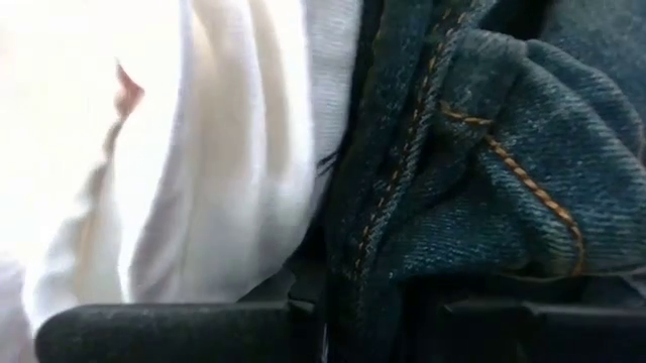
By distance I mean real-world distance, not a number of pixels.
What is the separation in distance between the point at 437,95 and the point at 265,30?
0.141 feet

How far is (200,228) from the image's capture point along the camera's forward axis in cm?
7.9

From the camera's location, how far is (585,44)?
8.1 cm

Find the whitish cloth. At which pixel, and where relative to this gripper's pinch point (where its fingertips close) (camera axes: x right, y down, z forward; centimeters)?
[202, 151], offset (-4.0, -2.6, -3.1)

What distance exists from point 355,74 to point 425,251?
0.05 meters

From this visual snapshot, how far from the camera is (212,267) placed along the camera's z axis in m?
0.08

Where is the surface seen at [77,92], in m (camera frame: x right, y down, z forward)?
(-0.066, -0.025, 0.087)

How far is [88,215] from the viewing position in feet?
0.28

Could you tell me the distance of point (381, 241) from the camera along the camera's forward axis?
0.257ft

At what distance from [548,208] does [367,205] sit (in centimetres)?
3.9

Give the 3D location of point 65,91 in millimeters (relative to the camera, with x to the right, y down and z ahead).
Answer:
(-70, -25, 87)

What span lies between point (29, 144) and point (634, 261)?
0.491 ft

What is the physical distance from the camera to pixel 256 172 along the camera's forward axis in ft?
0.26

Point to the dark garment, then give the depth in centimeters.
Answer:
[379,282], 7.7 centimeters

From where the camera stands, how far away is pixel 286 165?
0.261ft

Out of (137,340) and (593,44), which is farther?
(593,44)

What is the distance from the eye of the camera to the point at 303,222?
82 mm

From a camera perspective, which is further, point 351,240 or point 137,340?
point 351,240

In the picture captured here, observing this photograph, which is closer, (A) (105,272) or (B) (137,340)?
(B) (137,340)
